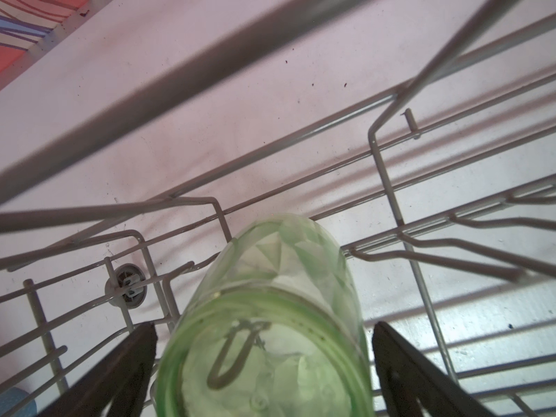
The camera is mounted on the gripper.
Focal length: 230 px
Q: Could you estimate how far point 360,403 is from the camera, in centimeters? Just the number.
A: 6.6
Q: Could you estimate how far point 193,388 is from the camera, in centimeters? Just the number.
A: 7.0
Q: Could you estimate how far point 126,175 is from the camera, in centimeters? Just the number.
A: 21.9
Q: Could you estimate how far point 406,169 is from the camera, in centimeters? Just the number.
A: 18.2
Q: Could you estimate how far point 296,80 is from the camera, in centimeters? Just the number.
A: 19.2
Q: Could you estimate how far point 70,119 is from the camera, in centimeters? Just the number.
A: 22.7
